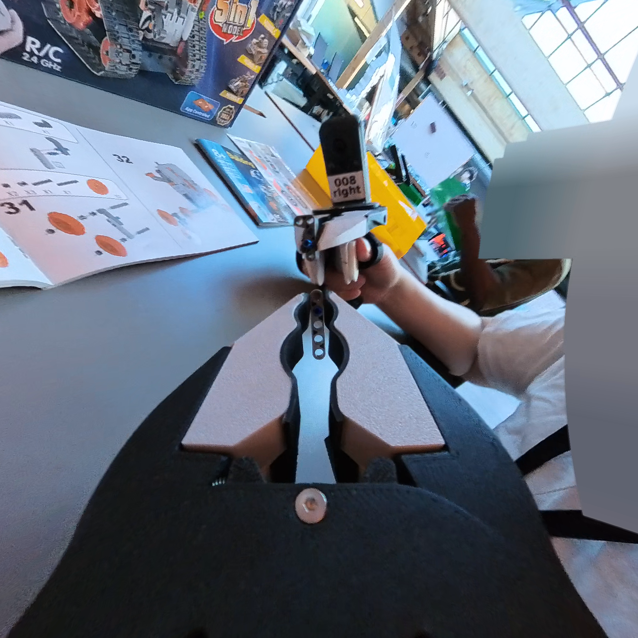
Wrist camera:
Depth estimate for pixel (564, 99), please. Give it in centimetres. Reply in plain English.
From the viewpoint of this photo, pixel (564, 99) is 443.6 centimetres away.
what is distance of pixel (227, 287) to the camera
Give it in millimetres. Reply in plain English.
From the lens, pixel (227, 287) is about 218 millimetres away.
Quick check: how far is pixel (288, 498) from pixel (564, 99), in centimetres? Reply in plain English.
From pixel (288, 498) to pixel (564, 99) it is 702.4 centimetres.
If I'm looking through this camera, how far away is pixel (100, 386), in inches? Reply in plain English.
Pixel (100, 386) sits 4.9 inches from the camera.
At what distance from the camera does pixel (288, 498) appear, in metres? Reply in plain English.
The depth of pixel (288, 498) is 0.051 metres.
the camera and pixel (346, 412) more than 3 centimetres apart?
yes
